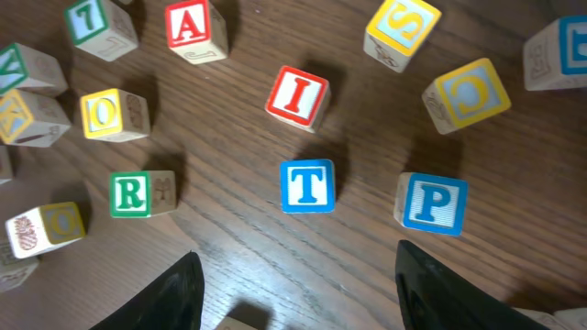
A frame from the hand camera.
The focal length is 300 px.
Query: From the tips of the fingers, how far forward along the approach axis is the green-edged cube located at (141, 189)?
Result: about 9.4 centimetres
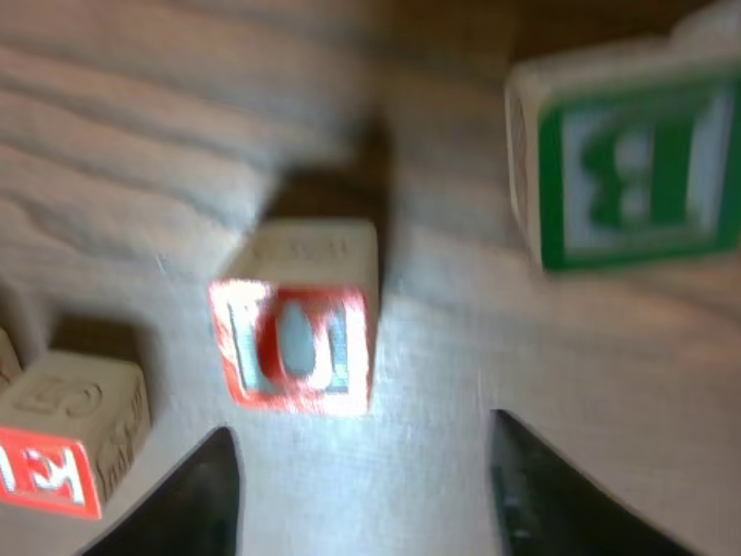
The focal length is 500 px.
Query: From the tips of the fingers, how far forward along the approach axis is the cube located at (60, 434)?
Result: about 2.2 centimetres
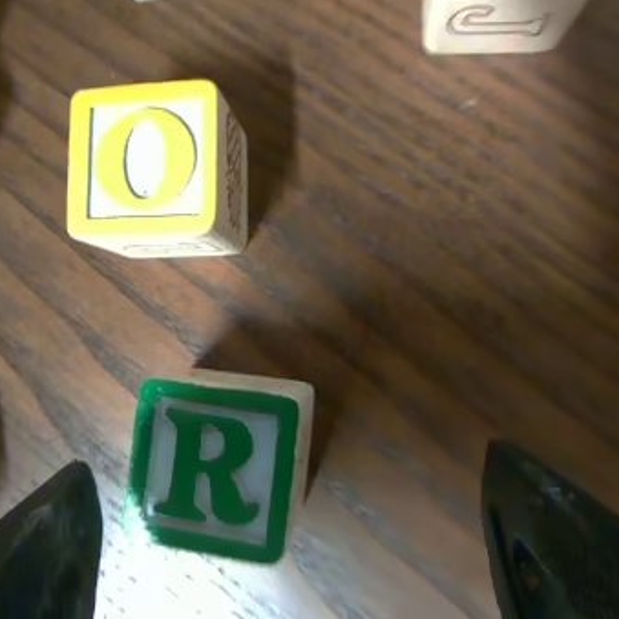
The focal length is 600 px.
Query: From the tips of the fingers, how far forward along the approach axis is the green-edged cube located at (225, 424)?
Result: about 1.4 centimetres
